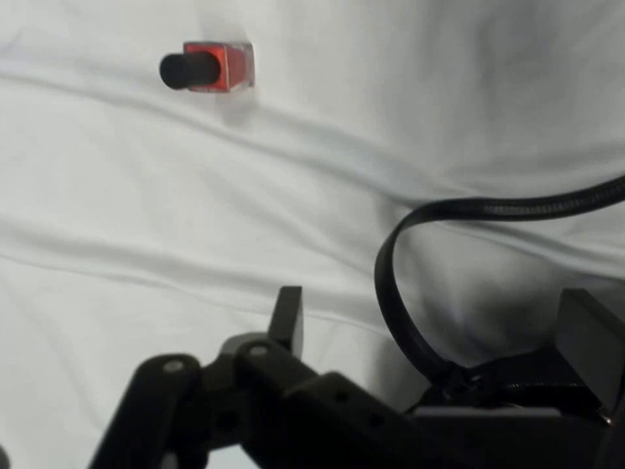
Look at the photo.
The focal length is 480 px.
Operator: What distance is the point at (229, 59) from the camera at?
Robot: 27 centimetres
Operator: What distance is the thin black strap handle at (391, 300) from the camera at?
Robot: 26 centimetres
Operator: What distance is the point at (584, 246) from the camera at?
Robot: 30 centimetres
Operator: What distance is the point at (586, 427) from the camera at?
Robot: 9 centimetres
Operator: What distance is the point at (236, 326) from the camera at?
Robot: 39 centimetres
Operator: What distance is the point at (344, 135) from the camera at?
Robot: 31 centimetres
